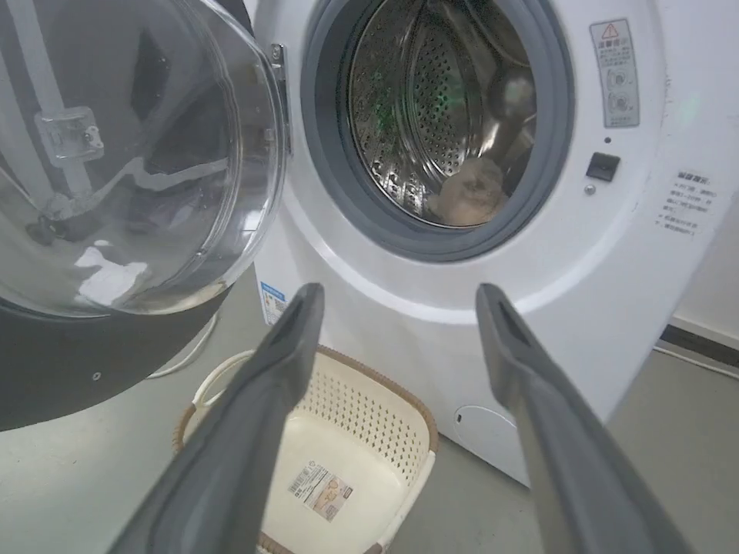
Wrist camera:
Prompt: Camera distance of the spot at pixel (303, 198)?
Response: 584 millimetres

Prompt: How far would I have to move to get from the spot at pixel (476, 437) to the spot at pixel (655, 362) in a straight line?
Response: 517 millimetres

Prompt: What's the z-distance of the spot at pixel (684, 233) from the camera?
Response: 281 millimetres

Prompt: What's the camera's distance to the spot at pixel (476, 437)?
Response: 551 millimetres

